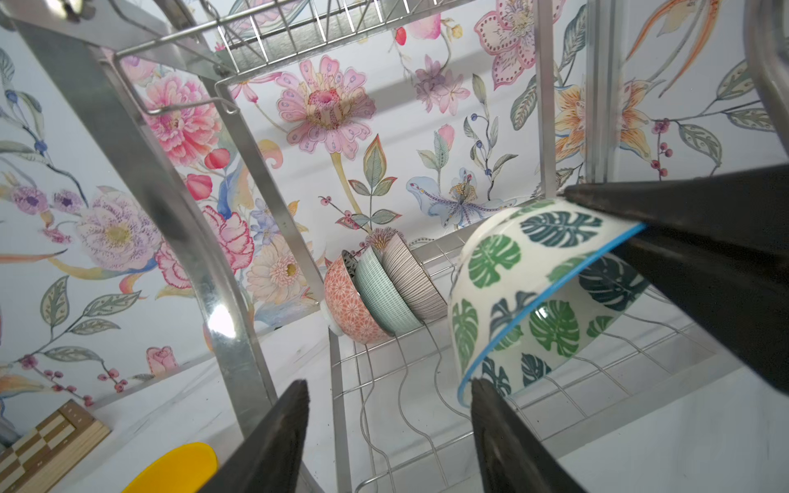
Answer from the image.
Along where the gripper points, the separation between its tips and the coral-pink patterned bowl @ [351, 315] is 6.6 inches.
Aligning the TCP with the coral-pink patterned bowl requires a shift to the left.
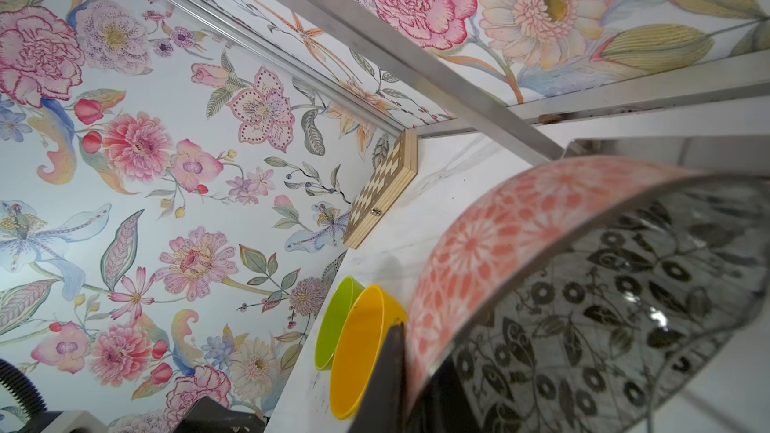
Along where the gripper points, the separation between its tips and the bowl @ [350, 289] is 10.3 inches.
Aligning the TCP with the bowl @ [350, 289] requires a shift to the left.
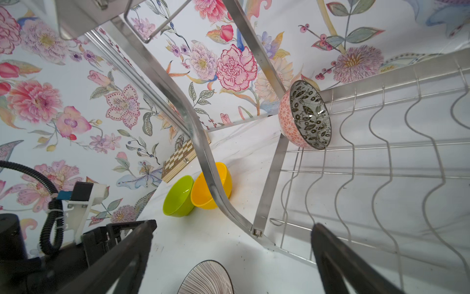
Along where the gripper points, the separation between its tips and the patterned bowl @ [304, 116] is 10.0 inches.
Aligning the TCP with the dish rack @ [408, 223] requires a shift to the right.
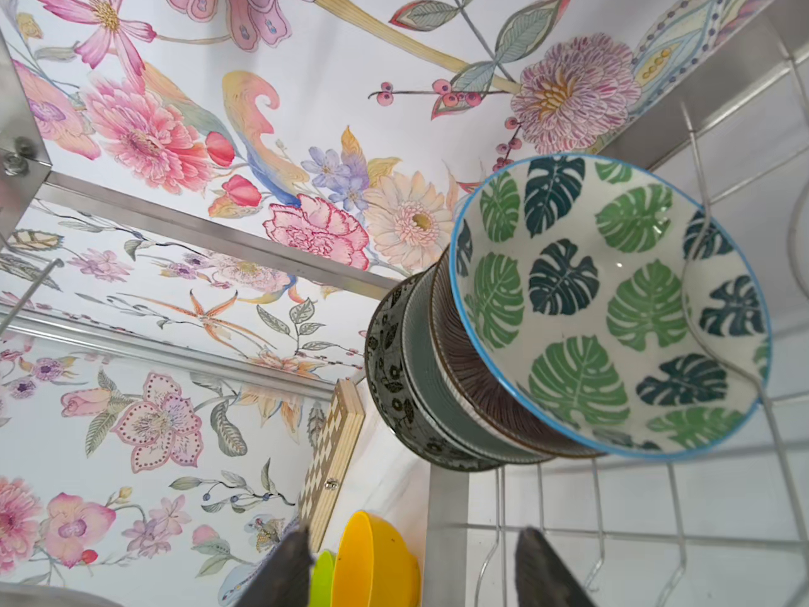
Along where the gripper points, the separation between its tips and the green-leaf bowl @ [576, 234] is 5.5 inches.
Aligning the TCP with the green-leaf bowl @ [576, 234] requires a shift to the right.
